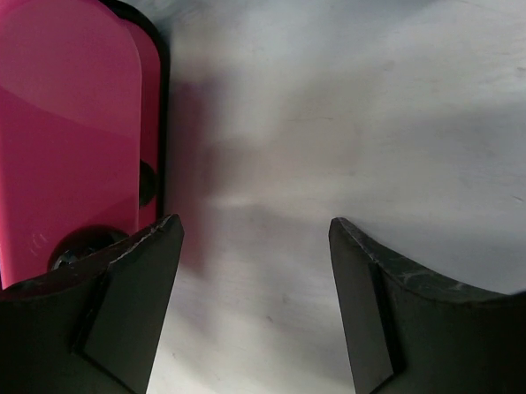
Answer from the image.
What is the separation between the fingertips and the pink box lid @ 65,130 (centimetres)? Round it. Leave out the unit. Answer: 9
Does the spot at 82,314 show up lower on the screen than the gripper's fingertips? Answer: yes
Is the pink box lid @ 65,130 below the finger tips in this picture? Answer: no
